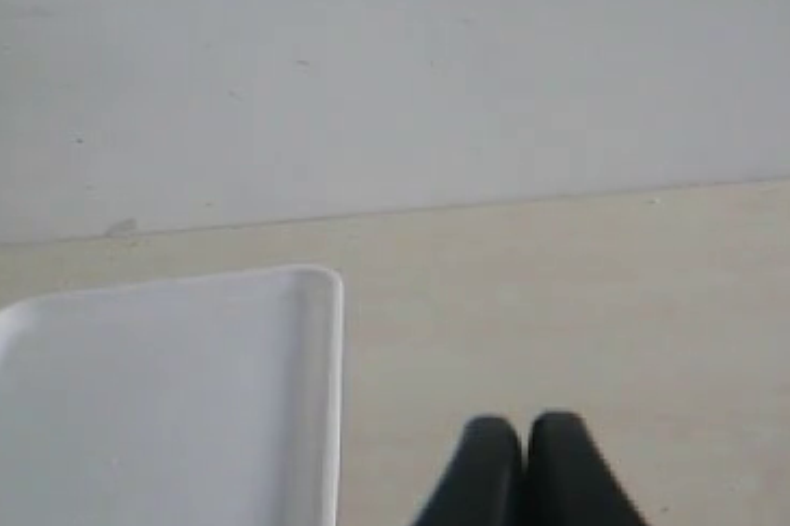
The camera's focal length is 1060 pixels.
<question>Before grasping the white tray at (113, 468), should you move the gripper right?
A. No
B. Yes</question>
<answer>A</answer>
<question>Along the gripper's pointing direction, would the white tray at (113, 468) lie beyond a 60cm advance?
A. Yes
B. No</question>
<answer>B</answer>
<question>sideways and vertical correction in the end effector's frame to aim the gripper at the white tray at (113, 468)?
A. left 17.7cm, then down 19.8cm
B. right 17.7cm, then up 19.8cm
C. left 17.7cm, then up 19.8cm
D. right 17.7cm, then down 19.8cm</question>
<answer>A</answer>
